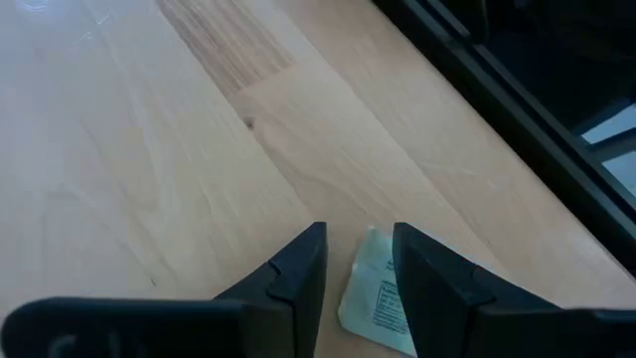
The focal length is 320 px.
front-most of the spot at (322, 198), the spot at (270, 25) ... the spot at (322, 198)
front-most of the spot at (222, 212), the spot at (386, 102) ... the spot at (222, 212)
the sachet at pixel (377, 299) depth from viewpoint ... 101 millimeters
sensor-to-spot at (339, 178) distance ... 114 millimeters
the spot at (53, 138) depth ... 101 millimeters
